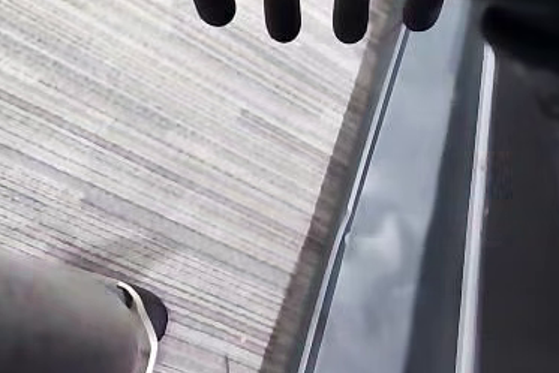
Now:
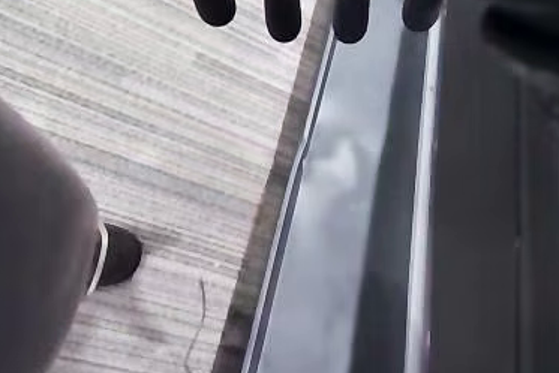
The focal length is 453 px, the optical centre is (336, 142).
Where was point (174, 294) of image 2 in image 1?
[197, 370]
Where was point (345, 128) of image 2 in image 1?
[391, 203]
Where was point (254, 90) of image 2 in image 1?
[294, 150]
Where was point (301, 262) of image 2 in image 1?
[340, 352]
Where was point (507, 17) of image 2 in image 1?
on the gripper
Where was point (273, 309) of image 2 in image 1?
out of view
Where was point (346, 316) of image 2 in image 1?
out of view
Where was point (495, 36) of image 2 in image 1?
on the gripper
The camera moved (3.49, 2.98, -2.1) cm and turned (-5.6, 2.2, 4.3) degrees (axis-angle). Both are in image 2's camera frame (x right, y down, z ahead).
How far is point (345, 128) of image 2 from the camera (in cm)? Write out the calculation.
Match in image 1: (391, 203)
Lens distortion: small
With the camera's turn undone = (391, 203) rotated by (5.6, -2.2, -4.3) degrees = (376, 155)
Parallax in x = 376 - 345 = 31 px
Pixels from centre = 376 - 336 = 40 px
Depth = (focal length × move right - pixels from centre × move ahead) / parallax = (453 × 3.49 - 40 × (-2.1)) / 31 = (1580.97 - (-84)) / 31 = 1664.97 / 31 = 53.7 cm
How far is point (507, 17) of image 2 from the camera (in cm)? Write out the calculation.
Match in image 1: it moves with the camera, so can't triangulate
Estimated depth ≈ 6.4 cm
